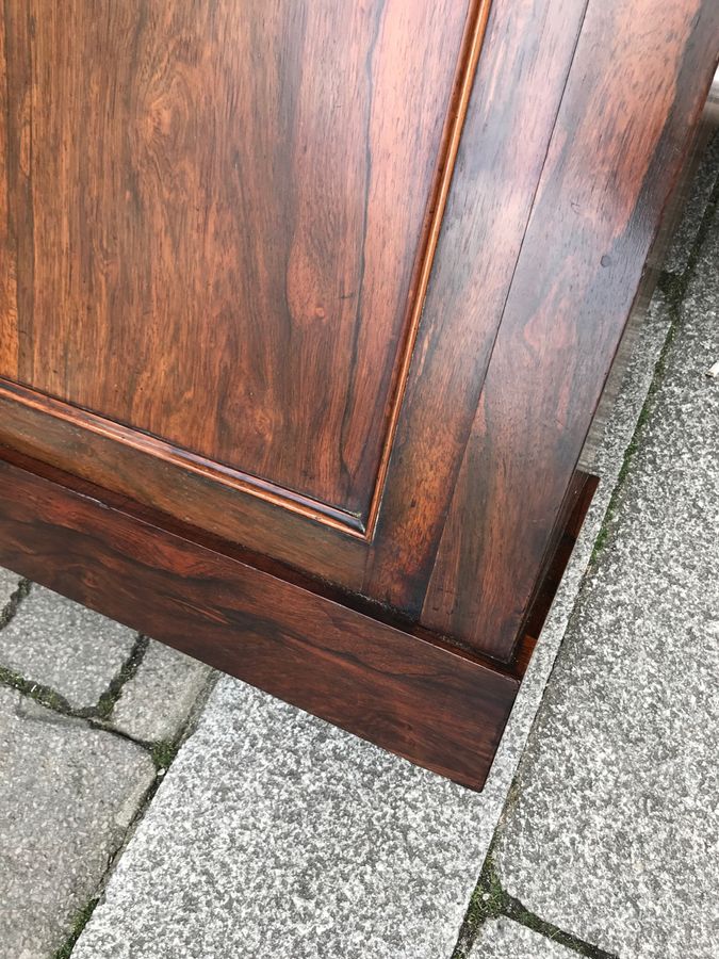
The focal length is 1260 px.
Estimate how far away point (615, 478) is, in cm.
98.3
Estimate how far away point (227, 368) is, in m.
0.724
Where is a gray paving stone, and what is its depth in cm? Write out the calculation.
Location: (160, 695)
Edge pixels: (129, 734), (189, 656)
Apparent size = sqrt((189 - 129)**2 + (734 - 656)**2) = 98 px
True size ~ 7.0 cm
Distance = focal length * true size / apparent size = 1260 * 7.0 / 98 = 90.0 cm
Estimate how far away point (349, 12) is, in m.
0.628
